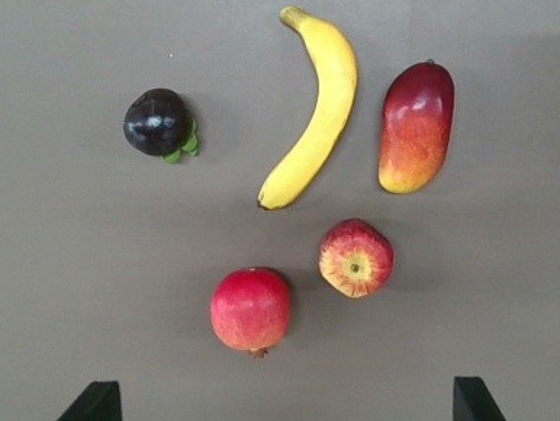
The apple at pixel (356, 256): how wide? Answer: Maybe 2.8 inches.
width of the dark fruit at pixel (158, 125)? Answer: About 2.4 inches.
